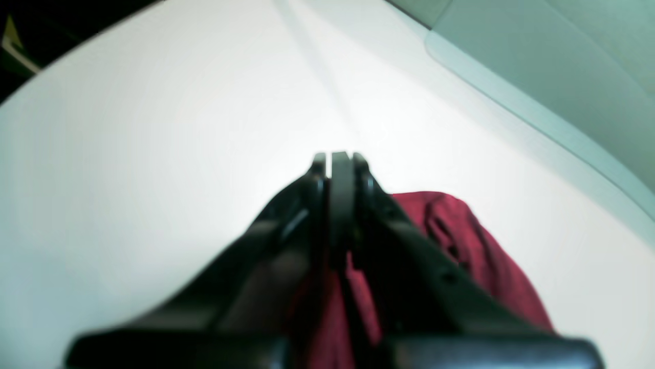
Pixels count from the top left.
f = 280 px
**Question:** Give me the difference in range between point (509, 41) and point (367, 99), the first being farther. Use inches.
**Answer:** about 2.4in

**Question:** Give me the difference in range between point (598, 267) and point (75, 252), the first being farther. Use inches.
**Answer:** about 5.7in

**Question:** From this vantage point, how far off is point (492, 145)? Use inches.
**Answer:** about 14.1in

